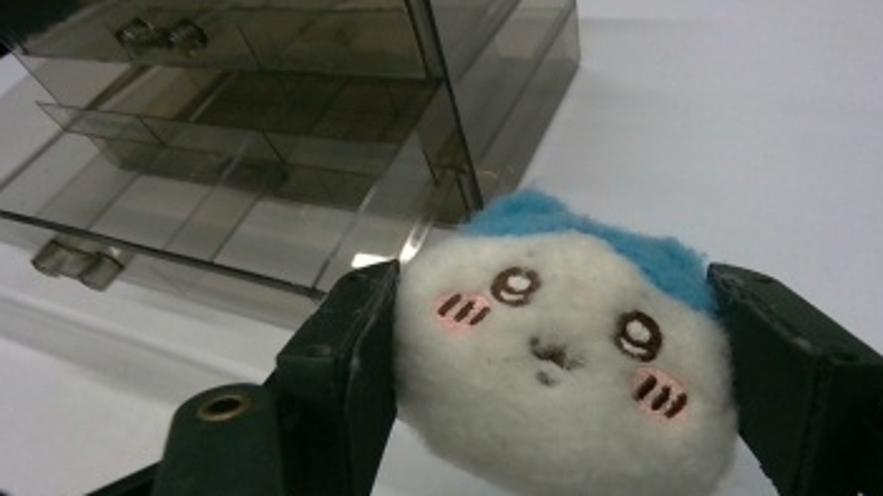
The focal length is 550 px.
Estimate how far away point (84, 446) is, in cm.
19.4
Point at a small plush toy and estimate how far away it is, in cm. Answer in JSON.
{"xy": [562, 368], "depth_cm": 7.0}
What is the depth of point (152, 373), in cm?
21.2
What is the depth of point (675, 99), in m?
0.266
